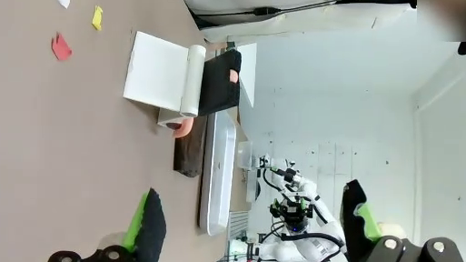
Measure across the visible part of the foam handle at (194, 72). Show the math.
True size ≈ 10.9 cm
Edges: (188, 115), (198, 45)
Size in pixels = √((198 − 188)² + (115 − 45)²) = 71 px
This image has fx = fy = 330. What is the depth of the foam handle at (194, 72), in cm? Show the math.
Depth = focal length × true size / size in pixels = 330 × 10.9 / 71 = 50.7 cm
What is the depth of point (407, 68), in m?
3.281
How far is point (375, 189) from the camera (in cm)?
342.3
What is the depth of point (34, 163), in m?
0.265
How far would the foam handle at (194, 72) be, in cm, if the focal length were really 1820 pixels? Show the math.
Depth = focal length × true size / size in pixels = 1820 × 10.9 / 71 = 279.4 cm
